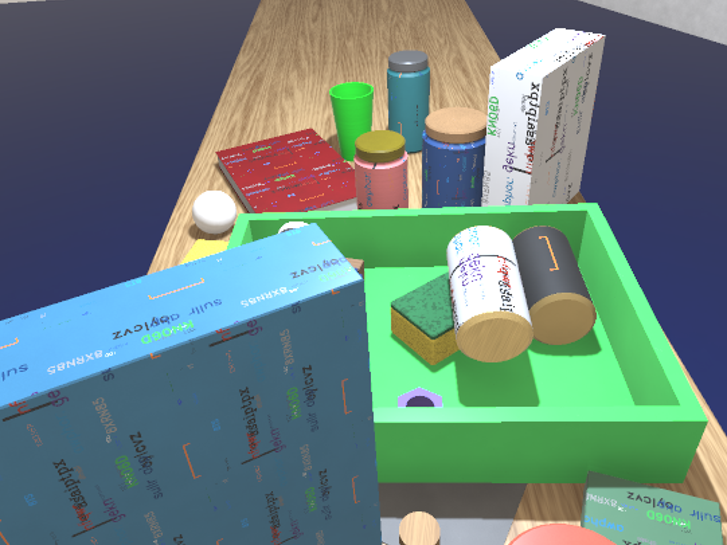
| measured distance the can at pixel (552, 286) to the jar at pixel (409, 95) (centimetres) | 43.4 |
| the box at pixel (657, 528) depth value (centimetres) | 44.9 |
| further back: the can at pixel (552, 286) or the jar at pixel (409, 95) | jar |
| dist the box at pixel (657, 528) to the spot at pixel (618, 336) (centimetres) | 19.4 |
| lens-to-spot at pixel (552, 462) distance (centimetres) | 49.3 |
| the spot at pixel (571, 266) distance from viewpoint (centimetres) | 62.6 |
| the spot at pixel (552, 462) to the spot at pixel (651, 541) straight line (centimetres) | 8.2 |
